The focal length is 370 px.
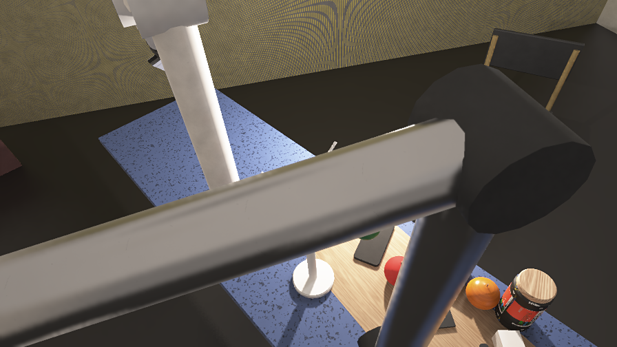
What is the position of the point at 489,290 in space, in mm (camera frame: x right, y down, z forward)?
(403, 262, 820)

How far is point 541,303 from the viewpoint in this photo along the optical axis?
717 millimetres

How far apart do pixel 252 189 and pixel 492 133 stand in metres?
0.163

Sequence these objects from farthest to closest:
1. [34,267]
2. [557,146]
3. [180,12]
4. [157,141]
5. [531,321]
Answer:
[157,141] → [531,321] → [180,12] → [34,267] → [557,146]

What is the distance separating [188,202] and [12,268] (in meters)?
0.125

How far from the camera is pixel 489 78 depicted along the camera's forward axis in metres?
0.272

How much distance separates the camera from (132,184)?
2511 millimetres

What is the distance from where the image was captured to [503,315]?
0.810 metres

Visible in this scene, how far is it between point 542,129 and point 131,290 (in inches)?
11.21

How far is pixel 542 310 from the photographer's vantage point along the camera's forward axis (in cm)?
73.9

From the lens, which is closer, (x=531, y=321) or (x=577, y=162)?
(x=577, y=162)

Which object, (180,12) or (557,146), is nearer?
(557,146)

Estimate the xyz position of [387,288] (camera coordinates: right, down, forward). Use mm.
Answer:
(195, 283, 908)

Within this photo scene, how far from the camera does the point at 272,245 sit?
0.249 meters

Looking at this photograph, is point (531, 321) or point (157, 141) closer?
point (531, 321)

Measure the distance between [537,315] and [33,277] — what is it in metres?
0.856

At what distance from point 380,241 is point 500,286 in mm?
304

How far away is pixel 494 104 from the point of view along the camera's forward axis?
0.819 feet

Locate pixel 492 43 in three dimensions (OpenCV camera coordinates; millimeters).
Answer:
(998, -707, 1992)

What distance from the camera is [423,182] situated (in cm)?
24.9

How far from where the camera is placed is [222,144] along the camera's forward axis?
756 millimetres

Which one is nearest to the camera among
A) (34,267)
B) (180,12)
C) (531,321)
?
(34,267)

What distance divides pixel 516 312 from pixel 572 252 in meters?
1.535
